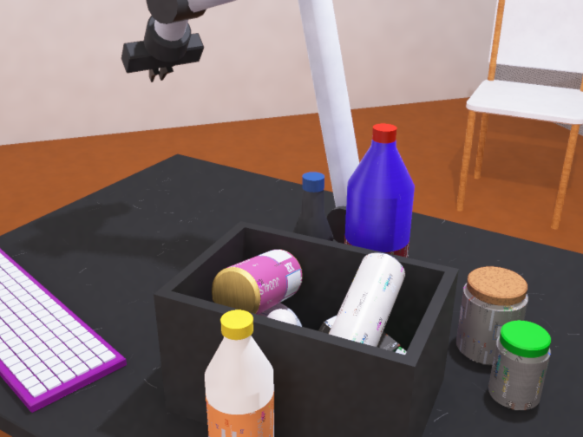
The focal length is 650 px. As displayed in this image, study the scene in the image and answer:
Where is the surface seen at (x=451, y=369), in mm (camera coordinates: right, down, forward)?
(217, 205, 875)

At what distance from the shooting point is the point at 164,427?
783 mm

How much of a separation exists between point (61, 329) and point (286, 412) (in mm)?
385

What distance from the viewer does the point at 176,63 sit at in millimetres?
1094

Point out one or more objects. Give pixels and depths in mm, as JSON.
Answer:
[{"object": "can", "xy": [370, 299], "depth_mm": 708}, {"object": "jar", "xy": [520, 365], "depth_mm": 769}]

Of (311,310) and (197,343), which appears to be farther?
(311,310)

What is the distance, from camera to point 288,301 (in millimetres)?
899

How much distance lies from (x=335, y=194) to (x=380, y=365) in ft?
1.318

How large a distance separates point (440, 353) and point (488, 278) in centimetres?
15.1

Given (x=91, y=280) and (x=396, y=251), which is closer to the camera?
(x=396, y=251)

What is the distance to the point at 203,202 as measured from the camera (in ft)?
4.417

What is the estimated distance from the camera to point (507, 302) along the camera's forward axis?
83.3 cm

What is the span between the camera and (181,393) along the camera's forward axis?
2.568 ft

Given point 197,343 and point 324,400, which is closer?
point 324,400

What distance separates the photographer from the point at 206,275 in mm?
808

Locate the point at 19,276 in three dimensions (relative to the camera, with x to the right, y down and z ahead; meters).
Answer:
(-0.435, 0.092, 1.057)

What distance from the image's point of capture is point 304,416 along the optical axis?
71.1cm

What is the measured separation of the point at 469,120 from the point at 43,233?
178.6 centimetres
